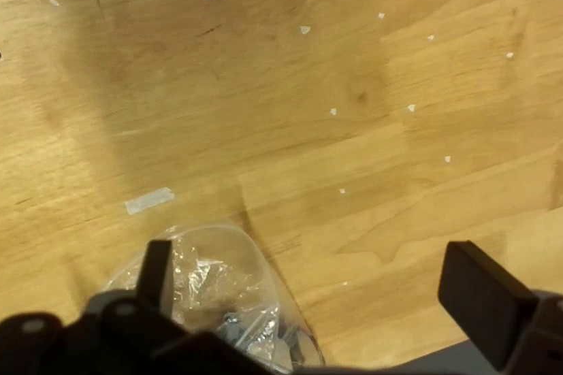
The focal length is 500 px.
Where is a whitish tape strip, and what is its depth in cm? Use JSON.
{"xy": [161, 195], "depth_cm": 41.3}
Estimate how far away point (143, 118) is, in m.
0.382
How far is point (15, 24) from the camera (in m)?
0.336
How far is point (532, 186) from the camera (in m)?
0.490
